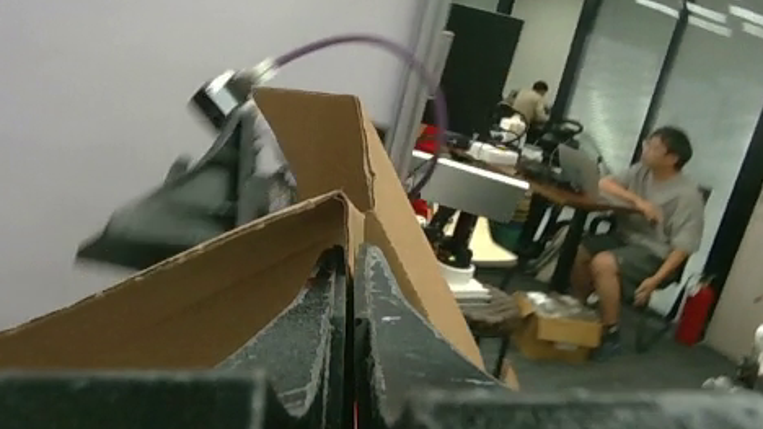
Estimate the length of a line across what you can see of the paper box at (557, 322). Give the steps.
True span ≈ 31.7 cm
Edge pixels: (554, 359), (560, 296)
Span in pixels = √((560 - 554)² + (359 - 296)²) = 63 px
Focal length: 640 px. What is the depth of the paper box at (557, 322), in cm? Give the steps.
Distance from the camera = focal length · true span / span in pixels = 640 · 31.7 / 63 = 322.0 cm
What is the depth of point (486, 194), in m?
1.21
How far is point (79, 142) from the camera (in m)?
0.72
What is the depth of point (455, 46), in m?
1.03
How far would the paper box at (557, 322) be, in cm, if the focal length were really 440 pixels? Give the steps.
Distance from the camera = focal length · true span / span in pixels = 440 · 31.7 / 63 = 221.4 cm
